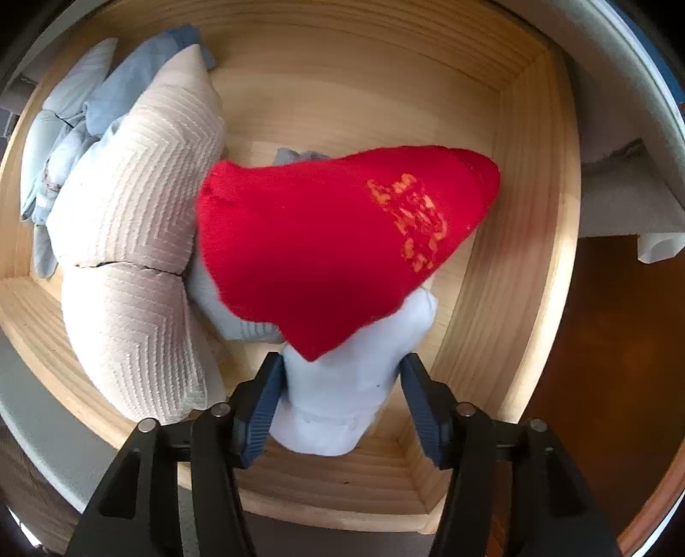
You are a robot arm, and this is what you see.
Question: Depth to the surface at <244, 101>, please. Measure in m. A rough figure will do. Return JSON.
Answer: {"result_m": 0.14}

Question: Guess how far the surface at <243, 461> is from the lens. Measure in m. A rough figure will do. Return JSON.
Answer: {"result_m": 0.06}

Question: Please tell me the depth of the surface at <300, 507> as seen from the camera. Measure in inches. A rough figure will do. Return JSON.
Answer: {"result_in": 4}

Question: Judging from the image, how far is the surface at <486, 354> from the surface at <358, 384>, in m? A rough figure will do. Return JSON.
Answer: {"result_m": 0.07}

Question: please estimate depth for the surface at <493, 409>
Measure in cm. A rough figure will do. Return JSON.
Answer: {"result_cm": 9}

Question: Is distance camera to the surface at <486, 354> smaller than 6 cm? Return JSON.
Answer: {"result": false}

